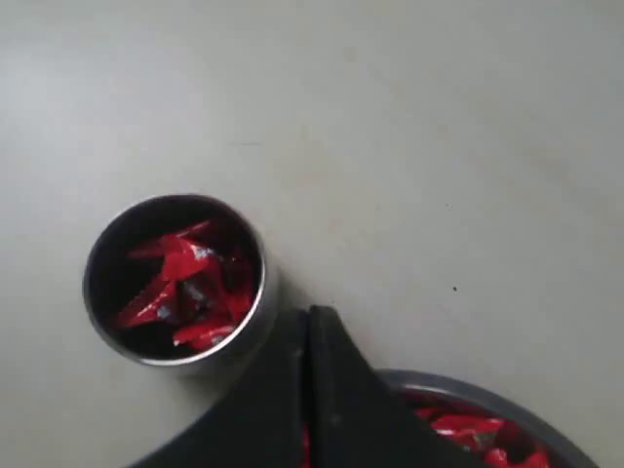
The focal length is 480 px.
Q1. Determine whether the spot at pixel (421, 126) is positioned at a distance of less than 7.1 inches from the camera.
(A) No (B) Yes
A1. A

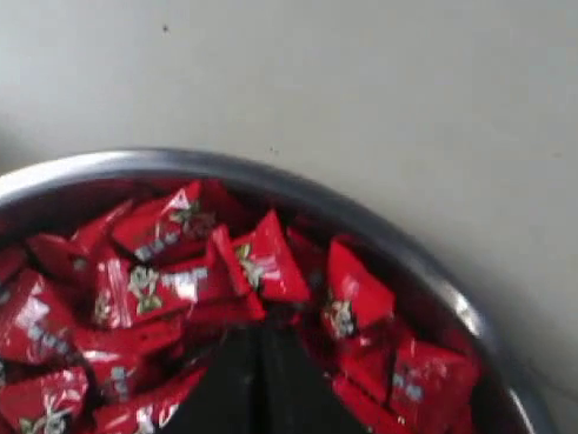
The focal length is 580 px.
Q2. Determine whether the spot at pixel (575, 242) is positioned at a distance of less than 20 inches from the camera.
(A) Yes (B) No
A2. A

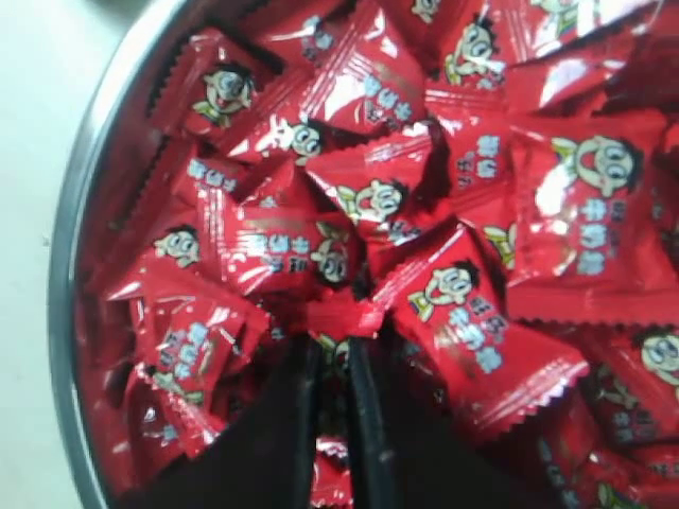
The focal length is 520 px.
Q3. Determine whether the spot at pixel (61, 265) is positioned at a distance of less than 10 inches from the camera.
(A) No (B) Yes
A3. B

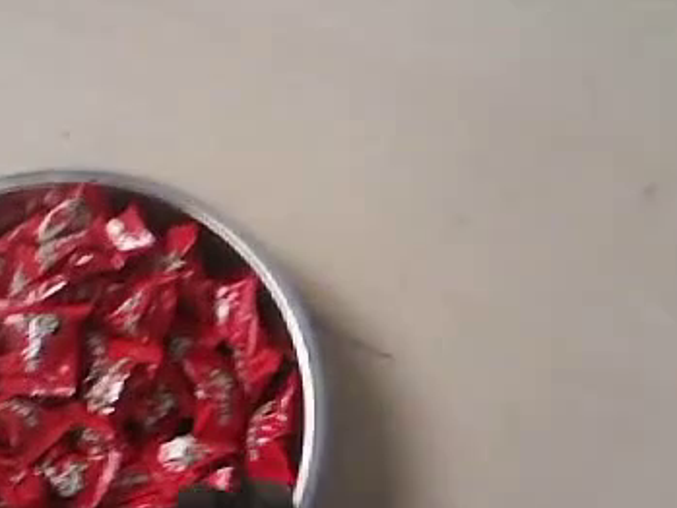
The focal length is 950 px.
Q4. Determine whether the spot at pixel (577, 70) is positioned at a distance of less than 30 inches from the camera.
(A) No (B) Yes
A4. B

